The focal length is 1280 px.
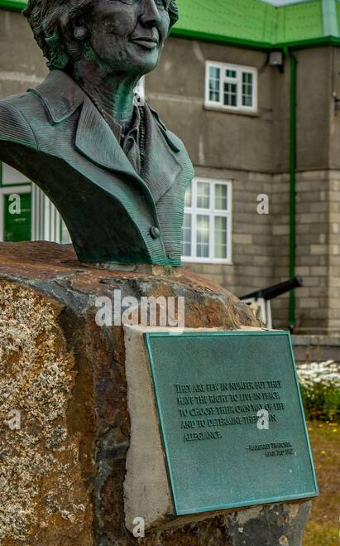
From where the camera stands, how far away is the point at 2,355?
4.54 meters

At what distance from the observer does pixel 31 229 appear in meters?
25.5

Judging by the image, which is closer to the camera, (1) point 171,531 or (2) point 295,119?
(1) point 171,531

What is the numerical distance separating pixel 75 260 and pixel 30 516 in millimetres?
1240

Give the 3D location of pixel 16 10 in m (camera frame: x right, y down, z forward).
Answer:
(-3.17, -5.41, 26.74)

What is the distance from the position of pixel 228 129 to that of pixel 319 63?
8.76ft

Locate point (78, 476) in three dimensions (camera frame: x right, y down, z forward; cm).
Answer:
(-32, 71, 445)

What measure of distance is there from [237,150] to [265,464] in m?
25.8

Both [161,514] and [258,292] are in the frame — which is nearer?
[161,514]

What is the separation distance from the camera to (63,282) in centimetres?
461

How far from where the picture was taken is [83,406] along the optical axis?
4478mm

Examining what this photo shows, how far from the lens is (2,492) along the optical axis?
4.49 metres

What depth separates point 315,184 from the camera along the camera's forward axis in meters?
30.1

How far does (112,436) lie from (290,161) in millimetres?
26411

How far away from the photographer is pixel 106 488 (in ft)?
14.7

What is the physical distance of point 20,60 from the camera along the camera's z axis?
26.8m

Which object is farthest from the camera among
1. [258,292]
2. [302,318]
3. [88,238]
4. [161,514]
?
[302,318]

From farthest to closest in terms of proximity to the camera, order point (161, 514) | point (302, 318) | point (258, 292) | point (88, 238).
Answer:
point (302, 318)
point (258, 292)
point (88, 238)
point (161, 514)

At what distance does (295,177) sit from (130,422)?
26252mm

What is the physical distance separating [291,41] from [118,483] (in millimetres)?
27123

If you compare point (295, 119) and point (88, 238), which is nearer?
point (88, 238)

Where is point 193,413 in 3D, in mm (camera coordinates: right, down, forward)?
(87, 504, 4594)

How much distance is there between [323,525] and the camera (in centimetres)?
1060
